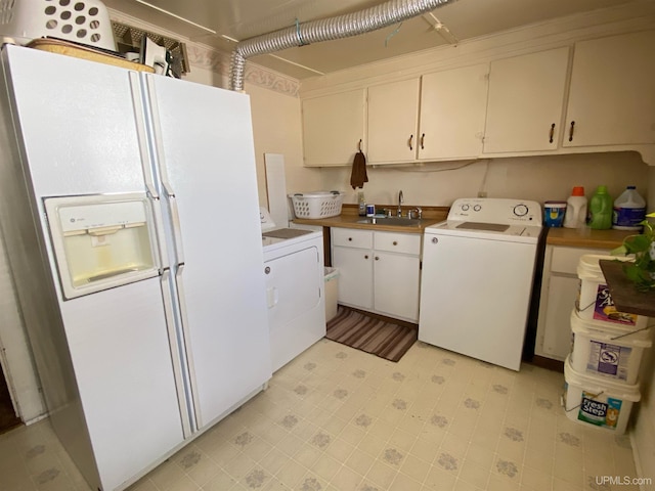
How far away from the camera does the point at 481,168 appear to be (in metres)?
2.65

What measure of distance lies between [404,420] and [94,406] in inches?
57.4

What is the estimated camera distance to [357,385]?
6.75ft

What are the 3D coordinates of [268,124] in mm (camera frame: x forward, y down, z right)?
(2920, -1105, -536)

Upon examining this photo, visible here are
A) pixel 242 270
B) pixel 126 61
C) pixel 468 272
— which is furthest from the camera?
pixel 468 272

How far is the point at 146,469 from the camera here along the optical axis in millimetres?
1447

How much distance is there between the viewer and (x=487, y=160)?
8.56 feet

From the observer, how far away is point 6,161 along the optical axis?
1.23 meters

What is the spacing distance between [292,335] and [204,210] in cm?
117

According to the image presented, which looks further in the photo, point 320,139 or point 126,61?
point 320,139

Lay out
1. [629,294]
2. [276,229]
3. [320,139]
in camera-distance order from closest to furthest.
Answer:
[629,294], [276,229], [320,139]

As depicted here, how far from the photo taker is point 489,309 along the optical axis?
2.13m

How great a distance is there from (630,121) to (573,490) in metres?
1.97

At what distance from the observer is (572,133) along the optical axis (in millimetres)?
2027

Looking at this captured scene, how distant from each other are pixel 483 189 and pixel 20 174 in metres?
2.85

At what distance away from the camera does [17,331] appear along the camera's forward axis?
175 cm

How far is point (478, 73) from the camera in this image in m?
2.27

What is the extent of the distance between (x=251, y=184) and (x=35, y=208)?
868 millimetres

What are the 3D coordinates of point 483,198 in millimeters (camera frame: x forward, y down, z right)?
(2578, -375, 1256)

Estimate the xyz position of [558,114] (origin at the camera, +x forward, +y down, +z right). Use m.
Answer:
(2.06, -0.84, 1.48)

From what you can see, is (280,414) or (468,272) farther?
(468,272)

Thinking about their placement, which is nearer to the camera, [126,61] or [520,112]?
[126,61]

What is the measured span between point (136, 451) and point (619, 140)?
303cm
